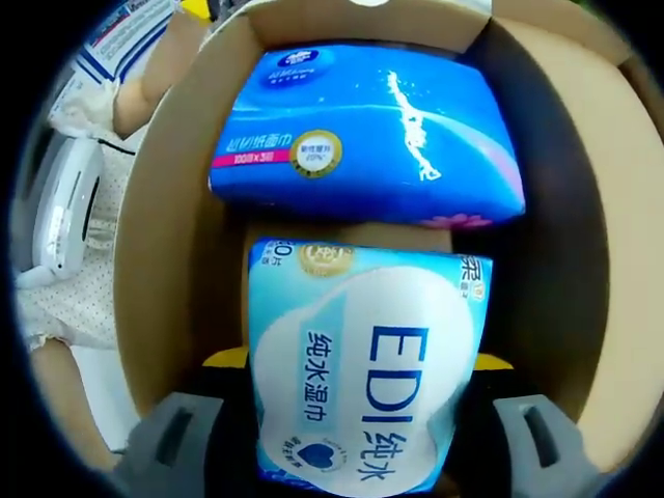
closer one? the spot at (524, 237) / the spot at (349, 223) the spot at (524, 237)
If I'm looking through this camera, how far away is the spot at (342, 407)? 6.0 centimetres
So how far away from us is the spot at (432, 340) in this picture? 6.3 centimetres
Please compute the straight-line distance between the spot at (349, 223) and the spot at (342, 407). 9.2 centimetres
Please verify whether the lens is less than 8.7 centimetres from the spot at (307, 346). Reply YES or NO. YES
Please compute the straight-line distance between the spot at (307, 346) and the spot at (524, 237). 10.0 centimetres
